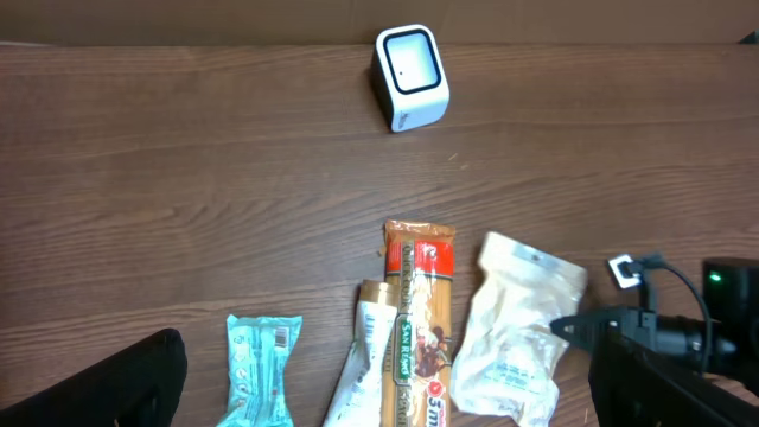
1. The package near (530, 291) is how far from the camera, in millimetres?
~515 millimetres
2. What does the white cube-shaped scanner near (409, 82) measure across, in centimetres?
~10.0 centimetres
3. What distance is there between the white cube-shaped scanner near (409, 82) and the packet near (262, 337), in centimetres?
~37.8 centimetres
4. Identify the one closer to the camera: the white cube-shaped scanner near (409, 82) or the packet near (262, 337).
the packet
